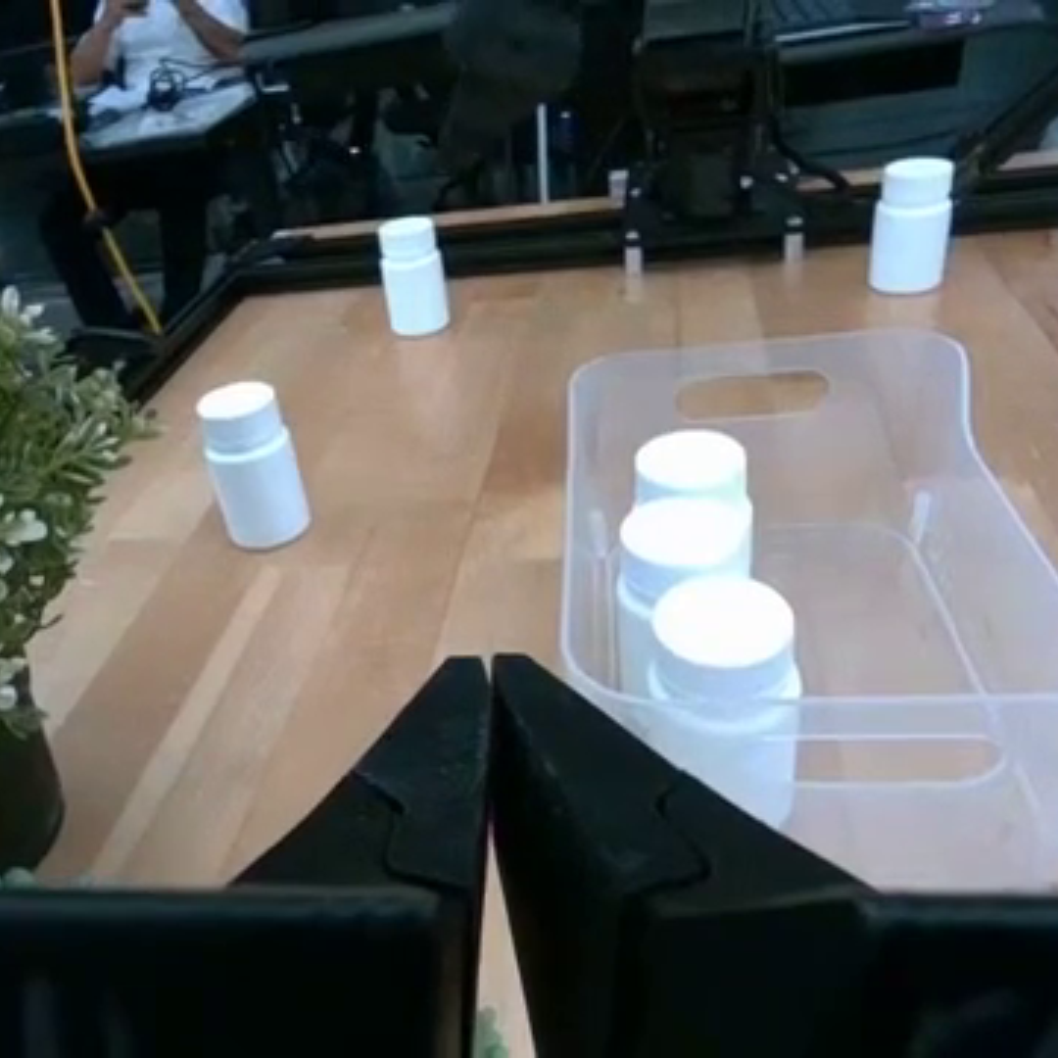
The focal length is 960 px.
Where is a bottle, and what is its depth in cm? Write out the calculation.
Position in the image: (236, 409)
Edge pixels: (232, 383), (273, 546)
Size in the image = √((273 − 232)² + (546 − 383)²) = 168 px
True size ≈ 7.9 cm
Distance from the camera = focal length × true size ÷ size in the image = 960 × 7.9 ÷ 168 = 45.1 cm
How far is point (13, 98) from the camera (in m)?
2.532
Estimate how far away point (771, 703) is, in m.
0.233
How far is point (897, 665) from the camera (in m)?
0.331
